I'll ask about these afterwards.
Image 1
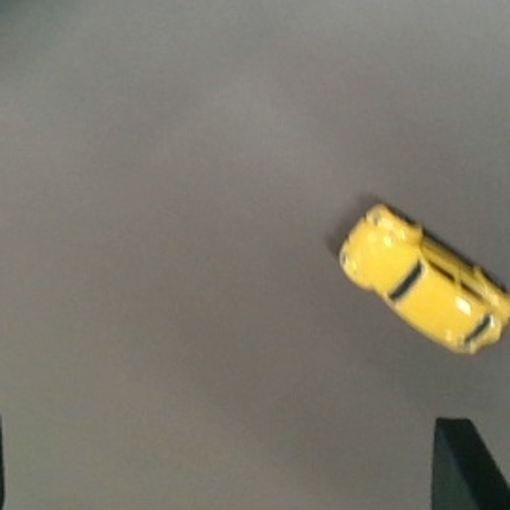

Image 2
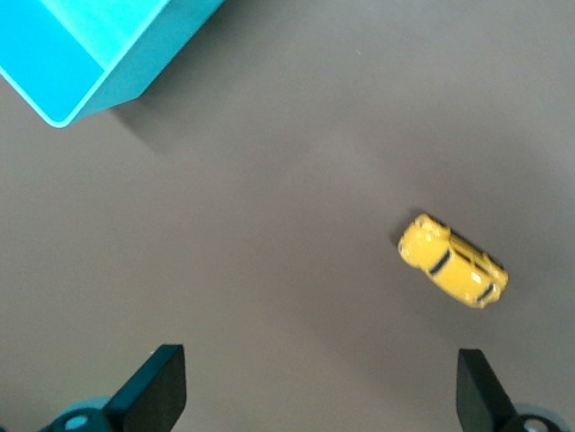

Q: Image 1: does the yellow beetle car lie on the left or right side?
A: right
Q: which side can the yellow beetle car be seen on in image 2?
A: right
